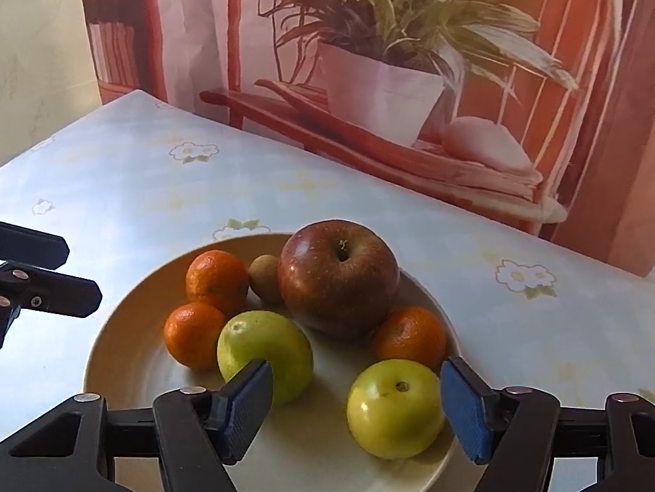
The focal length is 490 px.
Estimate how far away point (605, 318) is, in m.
0.303
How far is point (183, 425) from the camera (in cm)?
8.0
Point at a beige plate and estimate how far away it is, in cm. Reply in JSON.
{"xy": [305, 452], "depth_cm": 22.2}
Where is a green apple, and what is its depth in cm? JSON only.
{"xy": [395, 417], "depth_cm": 19.9}
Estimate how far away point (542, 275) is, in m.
0.332
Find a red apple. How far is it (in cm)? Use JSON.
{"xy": [337, 272], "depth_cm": 24.2}
